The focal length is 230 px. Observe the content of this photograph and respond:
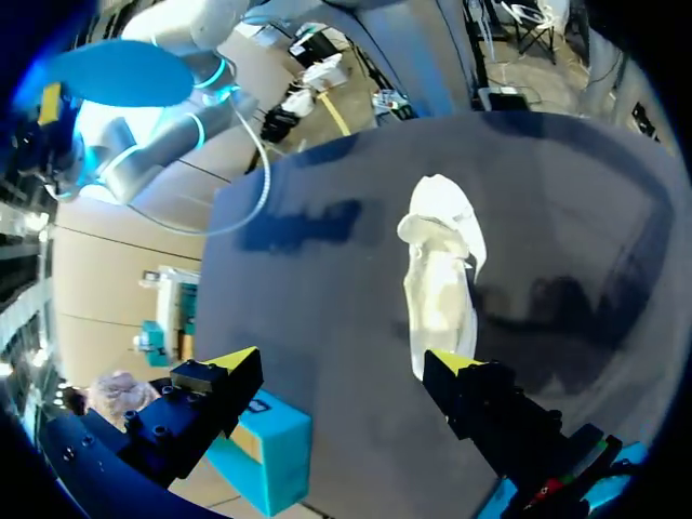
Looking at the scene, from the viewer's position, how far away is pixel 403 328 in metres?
0.35

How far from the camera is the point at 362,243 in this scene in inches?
16.35

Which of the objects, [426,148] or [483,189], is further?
[426,148]

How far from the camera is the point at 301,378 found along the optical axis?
438 millimetres

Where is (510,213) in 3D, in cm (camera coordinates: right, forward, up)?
(25.8, 27.9, 7.9)

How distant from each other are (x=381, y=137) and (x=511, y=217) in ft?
1.02

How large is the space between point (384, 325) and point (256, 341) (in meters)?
0.35

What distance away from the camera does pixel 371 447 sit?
12.82 inches

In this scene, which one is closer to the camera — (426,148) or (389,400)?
(389,400)

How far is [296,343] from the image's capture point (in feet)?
1.51

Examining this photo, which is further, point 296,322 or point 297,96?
point 297,96

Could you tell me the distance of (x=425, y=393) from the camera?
304mm

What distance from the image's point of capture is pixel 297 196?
1.762 feet

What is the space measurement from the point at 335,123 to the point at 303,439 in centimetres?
203.4

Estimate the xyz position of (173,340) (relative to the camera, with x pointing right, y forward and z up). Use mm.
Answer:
(-1279, 1297, -565)

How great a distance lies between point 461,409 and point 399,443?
0.36 meters

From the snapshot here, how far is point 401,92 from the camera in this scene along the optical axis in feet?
2.16
